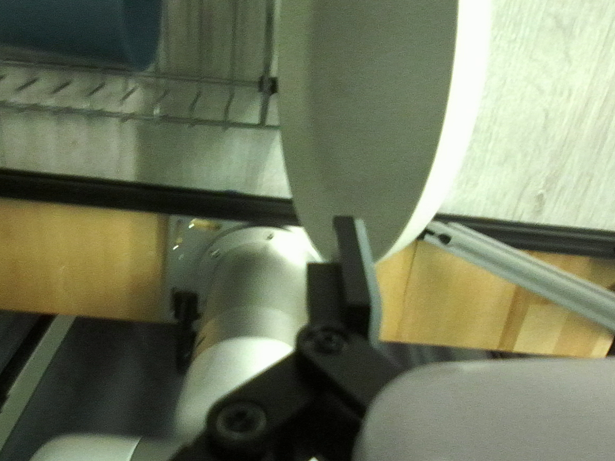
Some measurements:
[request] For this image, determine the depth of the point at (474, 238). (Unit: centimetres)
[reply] 48.1
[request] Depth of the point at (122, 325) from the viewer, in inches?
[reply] 34.2
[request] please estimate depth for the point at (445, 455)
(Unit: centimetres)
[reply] 6.9
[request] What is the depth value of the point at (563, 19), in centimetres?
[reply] 44.5
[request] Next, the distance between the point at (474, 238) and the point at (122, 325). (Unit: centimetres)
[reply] 60.6
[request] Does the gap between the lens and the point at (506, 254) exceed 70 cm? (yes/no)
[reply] No
